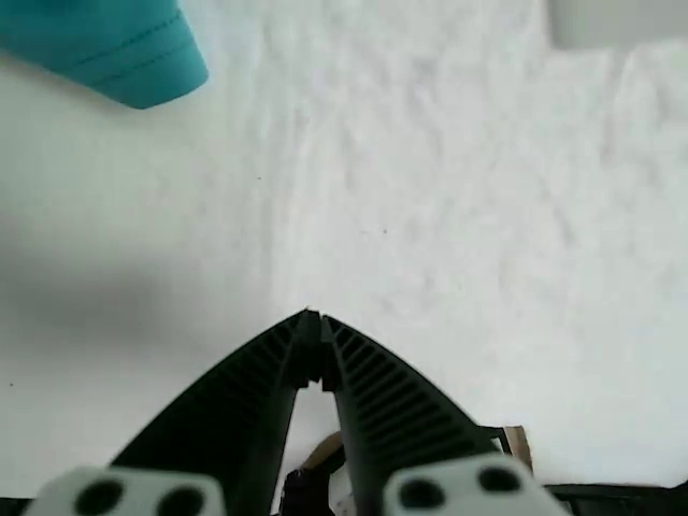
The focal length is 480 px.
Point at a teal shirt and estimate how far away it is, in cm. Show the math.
Location: (118, 48)
Edge pixels: (12, 54), (200, 54)
Apparent size = 200 − 12 = 188 px
True size ≈ 5.3 cm
Distance = focal length × true size / apparent size = 480 × 5.3 / 188 = 13.5 cm
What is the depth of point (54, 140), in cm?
17.2
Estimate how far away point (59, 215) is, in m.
0.187
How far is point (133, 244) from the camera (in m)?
0.194
